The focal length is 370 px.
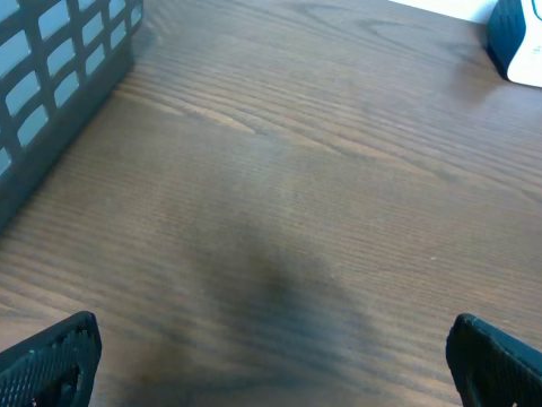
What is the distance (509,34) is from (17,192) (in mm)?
510

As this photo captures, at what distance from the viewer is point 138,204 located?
0.241 meters

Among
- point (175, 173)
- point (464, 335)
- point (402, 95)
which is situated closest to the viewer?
point (464, 335)

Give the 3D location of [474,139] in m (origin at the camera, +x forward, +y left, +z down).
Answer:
(0.346, -0.193, -0.061)

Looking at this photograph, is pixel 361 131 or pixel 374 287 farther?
pixel 361 131

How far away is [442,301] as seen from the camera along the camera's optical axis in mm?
235

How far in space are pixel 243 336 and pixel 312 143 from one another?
169 millimetres

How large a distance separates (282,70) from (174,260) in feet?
0.747

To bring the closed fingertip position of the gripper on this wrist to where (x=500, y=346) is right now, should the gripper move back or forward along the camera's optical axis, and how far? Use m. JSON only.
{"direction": "back", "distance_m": 0.020}

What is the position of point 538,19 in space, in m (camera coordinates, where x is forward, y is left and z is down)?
(0.389, -0.286, -0.197)

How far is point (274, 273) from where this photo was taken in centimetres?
22.8

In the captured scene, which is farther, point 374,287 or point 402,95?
point 402,95

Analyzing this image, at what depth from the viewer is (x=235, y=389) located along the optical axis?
0.185 meters

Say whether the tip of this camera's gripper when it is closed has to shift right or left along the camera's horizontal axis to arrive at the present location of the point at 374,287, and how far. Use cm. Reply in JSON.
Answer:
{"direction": "right", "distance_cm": 6.7}

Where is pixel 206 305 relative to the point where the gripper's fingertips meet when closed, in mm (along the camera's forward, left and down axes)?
(113, 36, 24)

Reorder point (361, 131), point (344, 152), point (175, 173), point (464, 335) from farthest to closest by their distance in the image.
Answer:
point (361, 131)
point (344, 152)
point (175, 173)
point (464, 335)

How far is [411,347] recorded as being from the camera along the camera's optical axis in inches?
8.39

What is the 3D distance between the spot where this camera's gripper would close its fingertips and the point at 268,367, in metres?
0.112

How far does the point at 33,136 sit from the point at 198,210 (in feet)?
0.338

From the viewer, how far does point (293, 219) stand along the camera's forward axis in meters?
0.254

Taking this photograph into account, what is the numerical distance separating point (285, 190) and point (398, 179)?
97 millimetres

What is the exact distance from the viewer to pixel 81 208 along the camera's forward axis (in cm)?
23.2

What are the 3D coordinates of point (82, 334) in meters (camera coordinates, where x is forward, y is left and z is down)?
(0.092, 0.047, 0.033)

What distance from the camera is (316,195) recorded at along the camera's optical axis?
0.271m

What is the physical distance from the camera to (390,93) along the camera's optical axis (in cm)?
36.9

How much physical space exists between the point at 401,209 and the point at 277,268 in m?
0.112

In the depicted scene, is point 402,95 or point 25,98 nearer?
point 25,98
